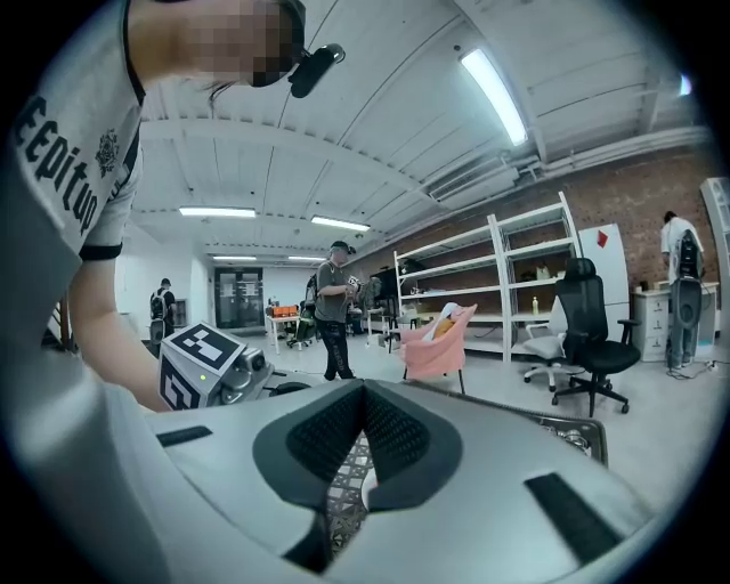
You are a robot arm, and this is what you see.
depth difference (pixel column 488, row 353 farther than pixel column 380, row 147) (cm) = 39
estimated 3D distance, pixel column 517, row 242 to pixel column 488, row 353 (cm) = 158
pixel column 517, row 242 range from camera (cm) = 188
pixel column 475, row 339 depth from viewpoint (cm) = 222
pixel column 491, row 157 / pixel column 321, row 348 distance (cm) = 401
